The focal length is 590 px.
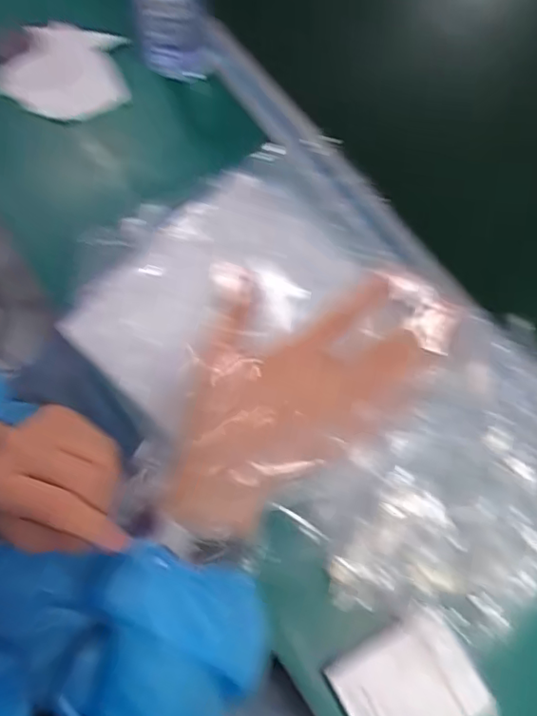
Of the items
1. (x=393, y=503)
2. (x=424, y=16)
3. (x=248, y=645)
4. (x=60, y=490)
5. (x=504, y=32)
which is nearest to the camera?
(x=60, y=490)

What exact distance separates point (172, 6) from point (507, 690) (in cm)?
70.4

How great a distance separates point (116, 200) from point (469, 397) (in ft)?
1.334

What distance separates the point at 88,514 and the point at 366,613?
0.891 ft

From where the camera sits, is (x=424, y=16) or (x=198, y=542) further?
(x=424, y=16)

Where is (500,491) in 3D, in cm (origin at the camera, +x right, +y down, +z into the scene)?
(19.2, 11.1, 49.0)

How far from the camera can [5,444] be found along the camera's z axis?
32.3cm

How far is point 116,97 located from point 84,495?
1.699 ft

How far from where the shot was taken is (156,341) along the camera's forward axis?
22.46 inches

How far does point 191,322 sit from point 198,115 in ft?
0.848

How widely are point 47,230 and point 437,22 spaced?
2.514 feet

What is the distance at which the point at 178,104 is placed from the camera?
0.681 m

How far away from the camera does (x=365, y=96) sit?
1.350 m

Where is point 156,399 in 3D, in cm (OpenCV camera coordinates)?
(-10.6, 3.9, 55.3)

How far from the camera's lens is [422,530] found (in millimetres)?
450

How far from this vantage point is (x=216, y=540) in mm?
338

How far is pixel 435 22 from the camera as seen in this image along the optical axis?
1.013 m

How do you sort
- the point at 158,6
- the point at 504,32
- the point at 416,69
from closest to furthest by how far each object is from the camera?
the point at 158,6, the point at 504,32, the point at 416,69

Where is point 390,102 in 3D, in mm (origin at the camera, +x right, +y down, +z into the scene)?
(272, -572, 1348)

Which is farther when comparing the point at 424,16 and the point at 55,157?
the point at 424,16

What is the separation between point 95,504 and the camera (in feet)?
1.055

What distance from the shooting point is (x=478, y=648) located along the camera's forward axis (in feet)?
1.598

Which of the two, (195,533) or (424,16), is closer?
(195,533)
